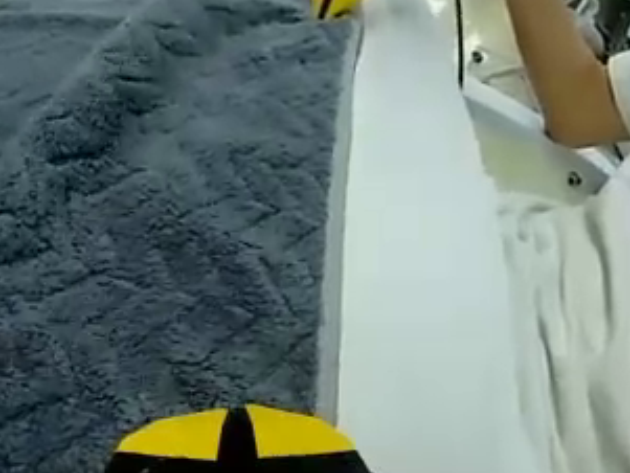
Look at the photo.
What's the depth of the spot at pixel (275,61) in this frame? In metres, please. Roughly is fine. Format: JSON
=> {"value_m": 0.23}
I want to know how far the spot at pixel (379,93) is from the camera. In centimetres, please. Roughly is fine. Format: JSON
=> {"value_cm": 25}
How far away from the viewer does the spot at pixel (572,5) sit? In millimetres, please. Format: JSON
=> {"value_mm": 1580}
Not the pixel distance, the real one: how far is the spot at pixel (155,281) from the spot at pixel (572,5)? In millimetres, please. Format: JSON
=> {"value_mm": 2195}
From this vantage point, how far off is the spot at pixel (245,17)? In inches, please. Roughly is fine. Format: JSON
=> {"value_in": 10}
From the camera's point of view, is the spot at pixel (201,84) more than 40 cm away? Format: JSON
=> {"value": false}
